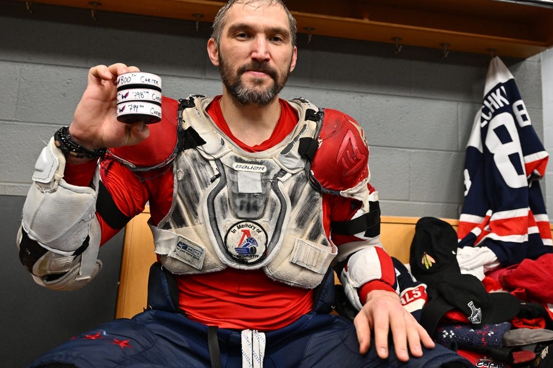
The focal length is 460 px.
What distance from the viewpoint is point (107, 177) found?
113cm

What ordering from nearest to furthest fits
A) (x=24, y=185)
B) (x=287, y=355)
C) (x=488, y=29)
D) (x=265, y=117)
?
1. (x=287, y=355)
2. (x=265, y=117)
3. (x=24, y=185)
4. (x=488, y=29)

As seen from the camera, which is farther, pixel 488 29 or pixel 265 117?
pixel 488 29

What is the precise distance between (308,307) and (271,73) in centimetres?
63

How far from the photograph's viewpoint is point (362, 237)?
1322mm

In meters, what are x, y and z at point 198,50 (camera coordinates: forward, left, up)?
(2.07, 0.35, 0.60)

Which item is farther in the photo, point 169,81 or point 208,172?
point 169,81

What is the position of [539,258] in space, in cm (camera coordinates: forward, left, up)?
(168, -95, -27)

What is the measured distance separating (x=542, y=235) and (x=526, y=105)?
2.37ft

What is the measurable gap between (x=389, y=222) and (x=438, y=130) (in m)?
0.63

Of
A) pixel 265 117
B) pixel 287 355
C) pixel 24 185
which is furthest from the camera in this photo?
pixel 24 185

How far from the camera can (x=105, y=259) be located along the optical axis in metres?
1.74

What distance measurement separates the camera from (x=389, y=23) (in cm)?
206

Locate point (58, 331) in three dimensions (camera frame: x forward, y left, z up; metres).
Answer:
(1.67, 0.79, -0.53)

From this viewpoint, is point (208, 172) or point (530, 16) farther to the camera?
point (530, 16)

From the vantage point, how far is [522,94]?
7.78 ft

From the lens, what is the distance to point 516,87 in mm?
2158

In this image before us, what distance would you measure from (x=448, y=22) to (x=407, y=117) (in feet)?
1.57

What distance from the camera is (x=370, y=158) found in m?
2.20

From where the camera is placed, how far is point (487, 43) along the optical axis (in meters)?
2.19

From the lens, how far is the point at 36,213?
91 cm

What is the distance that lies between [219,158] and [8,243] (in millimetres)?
1024

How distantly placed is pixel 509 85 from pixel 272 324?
1.70 metres
